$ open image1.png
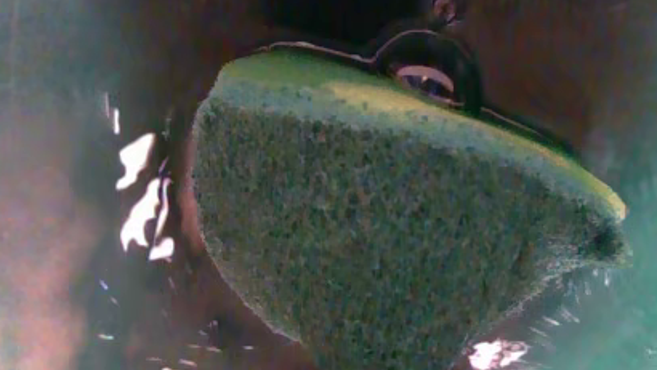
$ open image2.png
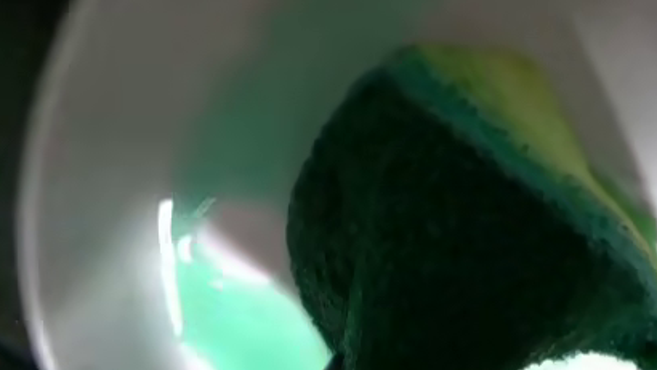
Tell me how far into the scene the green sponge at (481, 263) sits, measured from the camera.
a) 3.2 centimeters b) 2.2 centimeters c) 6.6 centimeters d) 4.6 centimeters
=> c)
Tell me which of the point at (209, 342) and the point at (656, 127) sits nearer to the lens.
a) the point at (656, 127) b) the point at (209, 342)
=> a)
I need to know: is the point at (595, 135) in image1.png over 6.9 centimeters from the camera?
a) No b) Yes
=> b)
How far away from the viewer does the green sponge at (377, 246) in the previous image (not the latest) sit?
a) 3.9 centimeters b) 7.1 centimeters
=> b)
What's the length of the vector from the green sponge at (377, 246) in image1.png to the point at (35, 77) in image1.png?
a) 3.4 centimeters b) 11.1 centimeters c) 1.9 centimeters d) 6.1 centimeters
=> d)
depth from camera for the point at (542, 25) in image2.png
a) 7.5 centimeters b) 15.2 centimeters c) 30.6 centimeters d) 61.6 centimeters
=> a)
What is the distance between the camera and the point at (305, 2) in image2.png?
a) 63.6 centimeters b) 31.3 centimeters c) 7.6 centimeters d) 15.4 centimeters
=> c)
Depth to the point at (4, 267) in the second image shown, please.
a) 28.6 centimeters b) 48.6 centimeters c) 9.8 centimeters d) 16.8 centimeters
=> c)
